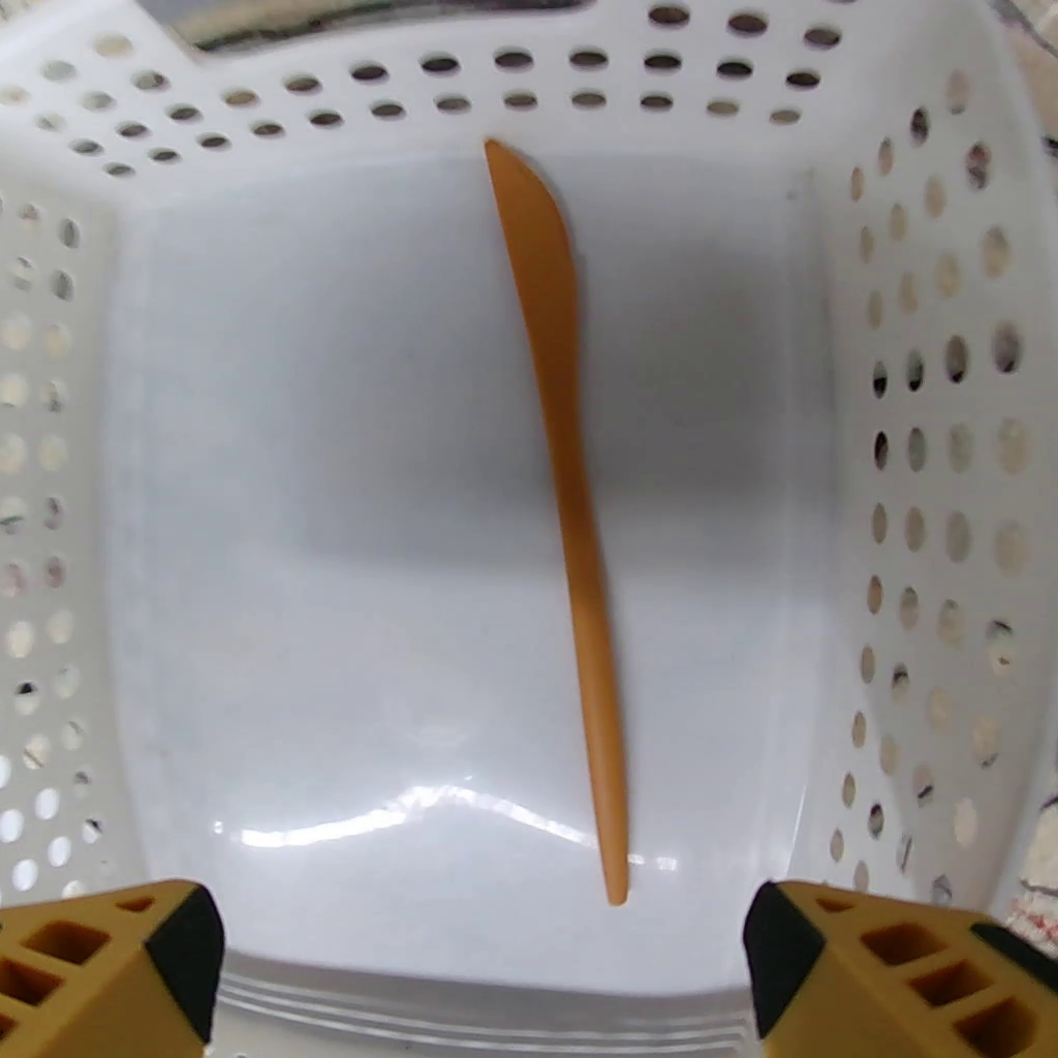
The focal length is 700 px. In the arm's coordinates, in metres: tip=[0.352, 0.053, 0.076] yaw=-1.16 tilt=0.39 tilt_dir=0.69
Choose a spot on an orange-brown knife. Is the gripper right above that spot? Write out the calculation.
Orange-brown knife: at (529, 215)
Where the gripper would land: (534, 709)
Gap right in the image ~ 0.001 m
Gap up in the image ~ 0.115 m
Image right, in the arm's axes = (cos(yaw), sin(yaw)) = (cos(-1.16), sin(-1.16)) = (0.399, -0.917)
Image up, in the arm's axes = (-sin(yaw), cos(yaw)) = (0.917, 0.399)
Move = gap right * image right + gap up * image up = 0.001 * (0.399, -0.917) + 0.115 * (0.917, 0.399) = (0.106, 0.045) m
New position = tip + move = (0.352, 0.053) + (0.106, 0.045) = (0.458, 0.098) m
Distance to move = sqrt(0.106**2 + 0.045**2) = 0.115 m
Lined up (within 0.02 m)? 0.115 >= 0.02, so no
